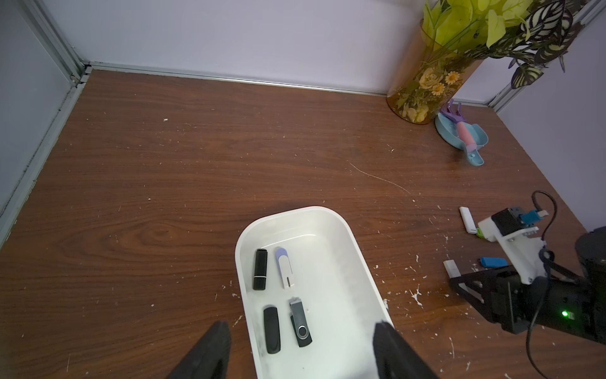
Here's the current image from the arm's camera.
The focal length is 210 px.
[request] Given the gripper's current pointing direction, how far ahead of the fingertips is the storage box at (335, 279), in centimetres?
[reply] 18.5
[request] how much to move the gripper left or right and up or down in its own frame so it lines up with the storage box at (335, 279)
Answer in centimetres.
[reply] right 5.1, then down 16.7
